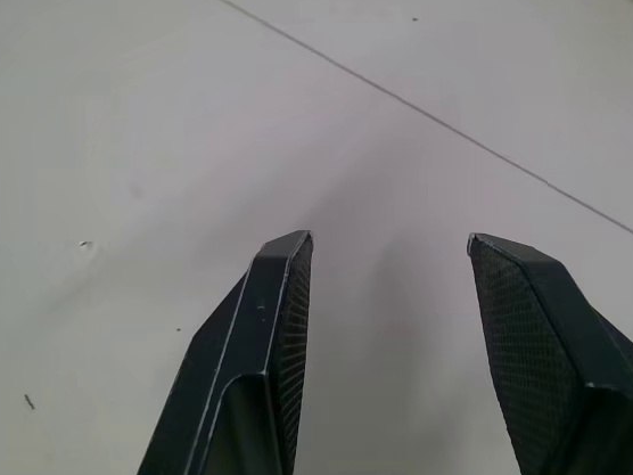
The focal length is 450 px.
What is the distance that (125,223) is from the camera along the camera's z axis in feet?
0.518

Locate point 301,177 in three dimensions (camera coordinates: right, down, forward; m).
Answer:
(-0.006, -0.024, 0.177)

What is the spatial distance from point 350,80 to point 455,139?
0.188 ft

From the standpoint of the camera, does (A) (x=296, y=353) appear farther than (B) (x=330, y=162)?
No

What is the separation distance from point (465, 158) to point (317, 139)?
0.067 meters

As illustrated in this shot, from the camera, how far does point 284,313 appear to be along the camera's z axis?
2.69 inches

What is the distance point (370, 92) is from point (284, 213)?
0.084 m

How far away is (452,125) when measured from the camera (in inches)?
8.18

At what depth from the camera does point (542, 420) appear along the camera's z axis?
66mm

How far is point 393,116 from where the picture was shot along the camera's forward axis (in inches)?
8.07

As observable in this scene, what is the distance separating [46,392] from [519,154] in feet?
0.674

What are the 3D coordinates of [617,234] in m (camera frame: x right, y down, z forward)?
(0.132, -0.002, 0.194)

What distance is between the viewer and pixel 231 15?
8.76 inches

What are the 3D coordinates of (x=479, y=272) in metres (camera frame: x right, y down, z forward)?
(0.035, 0.007, 0.096)

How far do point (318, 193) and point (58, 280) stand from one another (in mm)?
94

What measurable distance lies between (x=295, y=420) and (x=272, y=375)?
0.79 inches

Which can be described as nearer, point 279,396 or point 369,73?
point 279,396

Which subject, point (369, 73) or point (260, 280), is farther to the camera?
point (369, 73)

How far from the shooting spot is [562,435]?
61 mm

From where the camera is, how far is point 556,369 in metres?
0.063

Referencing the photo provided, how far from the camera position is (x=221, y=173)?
0.173 m
